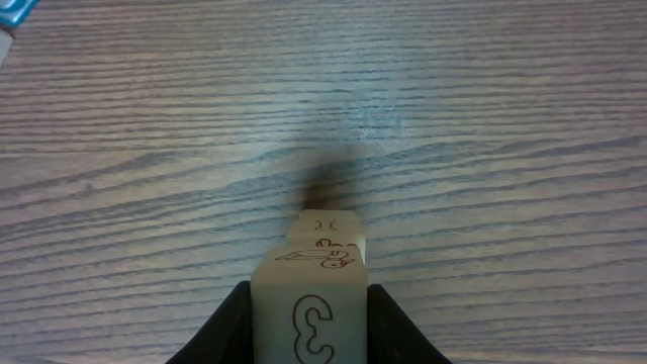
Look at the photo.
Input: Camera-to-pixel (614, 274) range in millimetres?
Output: 183 millimeters.
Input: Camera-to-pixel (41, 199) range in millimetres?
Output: 188 millimeters.
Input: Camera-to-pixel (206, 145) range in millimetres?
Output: 184 millimeters.
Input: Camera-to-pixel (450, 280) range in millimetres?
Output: 185 millimeters.
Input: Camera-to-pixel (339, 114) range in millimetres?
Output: 181 millimeters.
